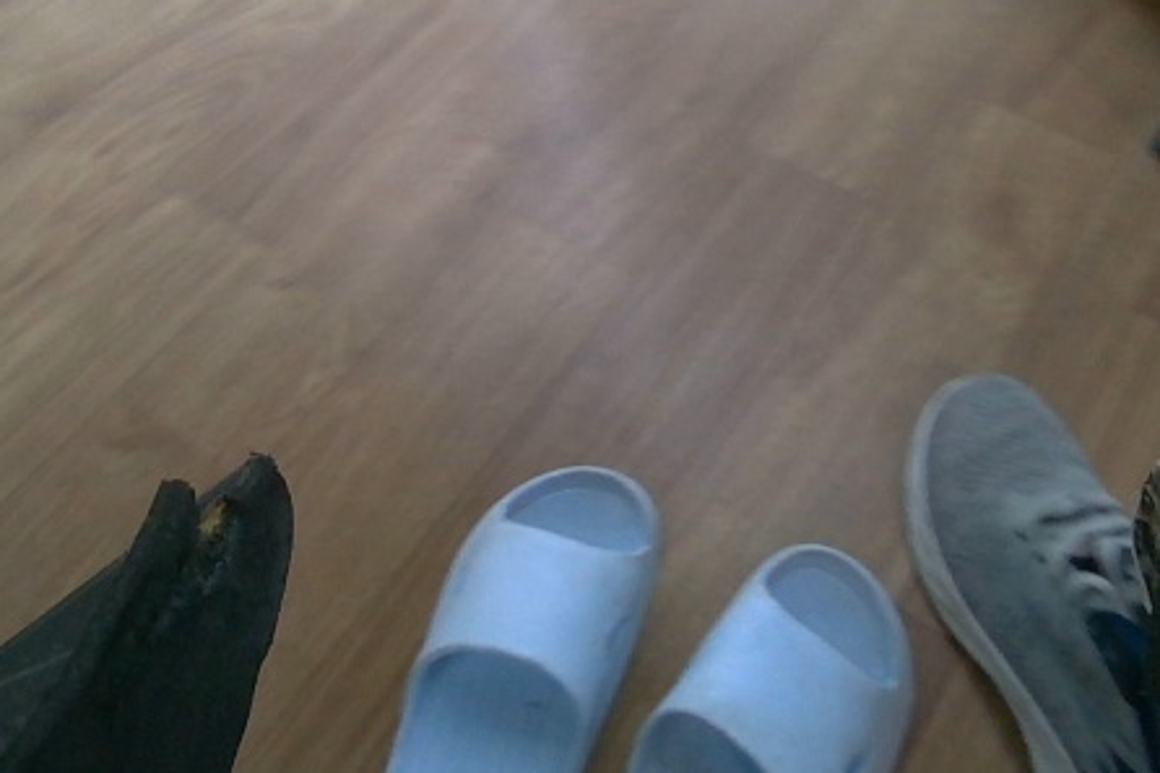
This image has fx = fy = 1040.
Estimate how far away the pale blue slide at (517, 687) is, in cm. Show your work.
Actual size ≈ 8.5 cm
Edge pixels: (422, 651), (602, 719)
Apparent size = √((602 − 422)² + (719 − 651)²) = 192 px
Depth = focal length × actual size ÷ apparent size = 1040 × 8.5 ÷ 192 = 46.0 cm
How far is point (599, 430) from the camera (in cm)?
57.4
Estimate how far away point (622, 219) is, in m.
0.658
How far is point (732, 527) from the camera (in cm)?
53.6
